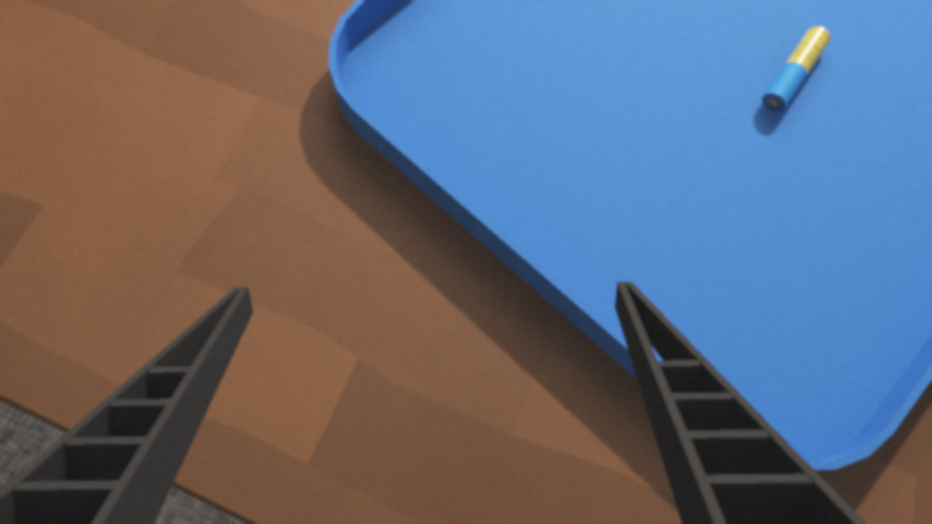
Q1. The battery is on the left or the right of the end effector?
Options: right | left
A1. right

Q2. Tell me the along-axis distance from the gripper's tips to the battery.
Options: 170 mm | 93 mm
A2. 170 mm

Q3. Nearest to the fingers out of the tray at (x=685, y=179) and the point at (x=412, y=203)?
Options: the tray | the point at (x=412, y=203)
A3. the point at (x=412, y=203)

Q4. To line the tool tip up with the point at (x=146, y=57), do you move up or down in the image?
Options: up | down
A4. up

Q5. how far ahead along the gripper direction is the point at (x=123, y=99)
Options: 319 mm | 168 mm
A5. 168 mm

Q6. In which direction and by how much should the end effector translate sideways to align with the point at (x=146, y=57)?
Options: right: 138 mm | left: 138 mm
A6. left: 138 mm

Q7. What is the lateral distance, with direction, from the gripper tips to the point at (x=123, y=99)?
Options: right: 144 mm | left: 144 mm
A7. left: 144 mm

